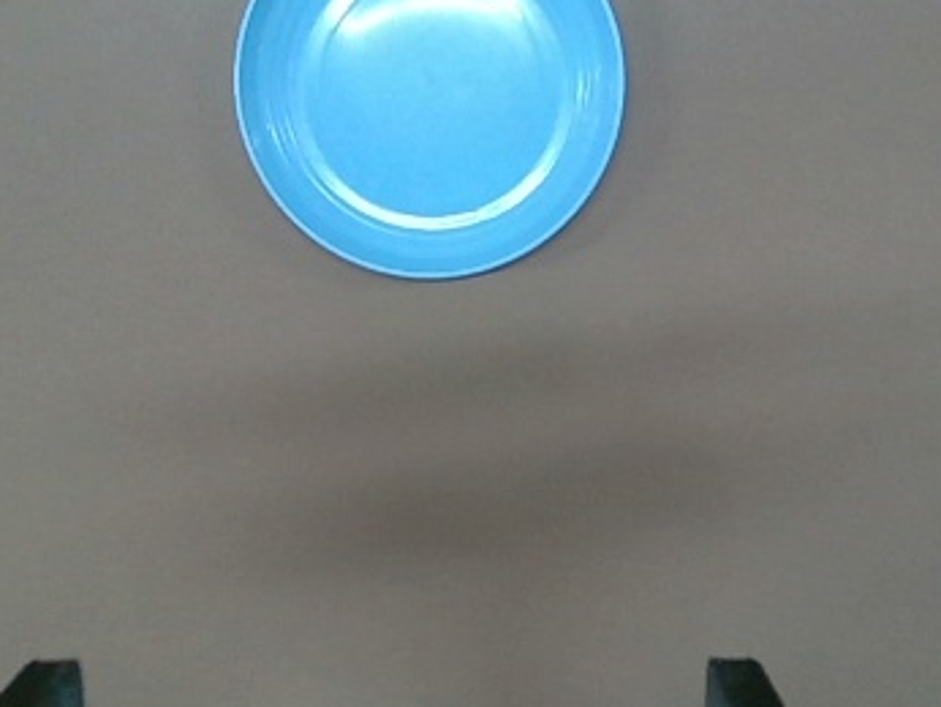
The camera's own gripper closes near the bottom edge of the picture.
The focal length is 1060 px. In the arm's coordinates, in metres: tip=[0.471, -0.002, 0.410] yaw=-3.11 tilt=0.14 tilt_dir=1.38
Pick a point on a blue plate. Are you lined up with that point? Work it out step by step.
Blue plate: at (431, 69)
Spot straight below the gripper: (469, 233)
Offset right in the picture ≈ -0.018 m
Offset up in the picture ≈ 0.087 m
Picture right, in the arm's axes = (cos(yaw), sin(yaw)) = (cos(-3.11), sin(-3.11)) = (-1.000, -0.032)
Picture up, in the arm's axes = (-sin(yaw), cos(yaw)) = (0.032, -1.000)
Move = offset right × picture right + offset up × picture up = -0.018 × (-1.000, -0.032) + 0.087 × (0.032, -1.000) = (0.021, -0.086) m
Target = tip + move = (0.471, -0.002) + (0.021, -0.086) = (0.492, -0.088) m
Distance to move = √(0.021² + (-0.086)²) = 0.089 m
Lined up (within 0.02 m)? 0.089 ≥ 0.02, so no
